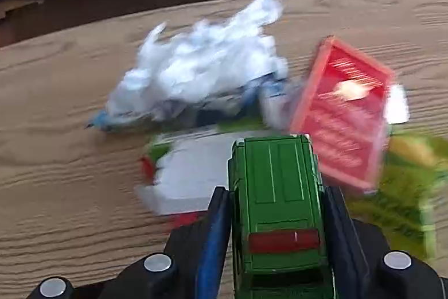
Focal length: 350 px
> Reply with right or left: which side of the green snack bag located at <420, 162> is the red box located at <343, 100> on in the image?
Left
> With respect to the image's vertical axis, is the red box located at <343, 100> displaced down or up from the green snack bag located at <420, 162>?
Up
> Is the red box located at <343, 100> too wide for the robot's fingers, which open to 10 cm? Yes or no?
No
